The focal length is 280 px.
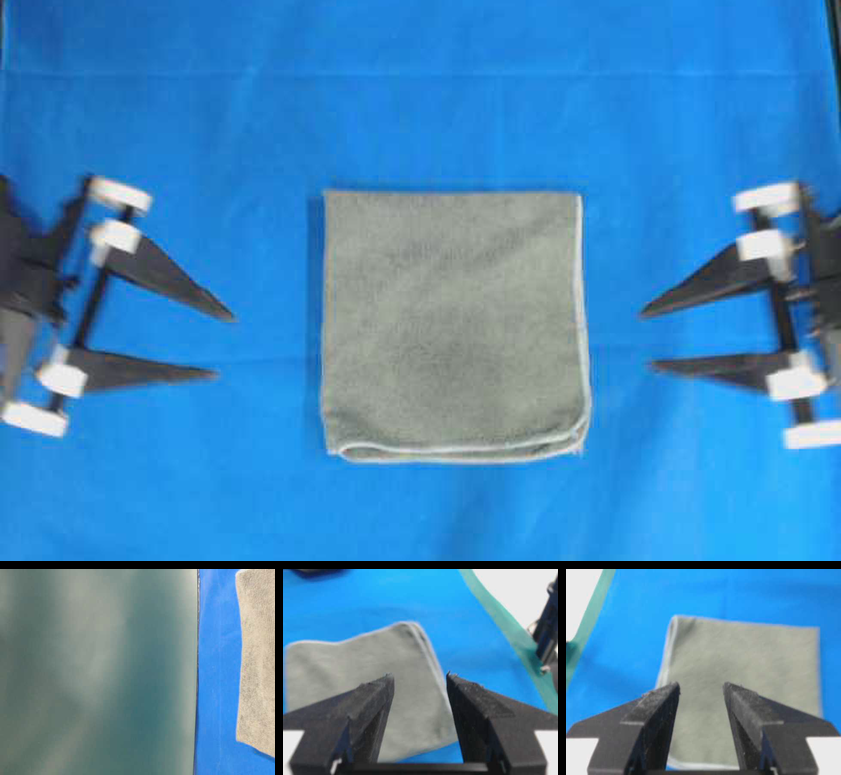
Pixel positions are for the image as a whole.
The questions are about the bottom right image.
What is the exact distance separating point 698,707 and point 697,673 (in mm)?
54

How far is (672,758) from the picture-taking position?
0.38 metres

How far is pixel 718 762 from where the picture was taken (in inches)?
14.92

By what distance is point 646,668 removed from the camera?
441 mm

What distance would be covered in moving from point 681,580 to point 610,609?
138 millimetres

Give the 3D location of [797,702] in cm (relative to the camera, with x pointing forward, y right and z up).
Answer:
(41.3, 14.1, -3.9)

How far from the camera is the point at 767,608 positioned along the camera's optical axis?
48.7 cm

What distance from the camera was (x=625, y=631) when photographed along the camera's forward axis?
1.536 ft

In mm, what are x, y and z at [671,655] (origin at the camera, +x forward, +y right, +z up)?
(442, -49, 32)

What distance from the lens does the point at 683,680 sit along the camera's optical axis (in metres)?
0.42

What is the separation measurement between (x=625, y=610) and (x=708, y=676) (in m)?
0.19

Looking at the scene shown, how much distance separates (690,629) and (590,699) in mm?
192

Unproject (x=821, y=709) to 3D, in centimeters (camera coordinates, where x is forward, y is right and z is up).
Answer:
(41.1, 17.6, -4.9)

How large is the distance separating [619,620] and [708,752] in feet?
0.87

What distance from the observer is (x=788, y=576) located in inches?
20.42

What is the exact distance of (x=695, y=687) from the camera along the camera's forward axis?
1.386ft

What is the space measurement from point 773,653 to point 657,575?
0.26 metres

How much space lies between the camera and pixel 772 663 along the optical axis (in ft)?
1.45
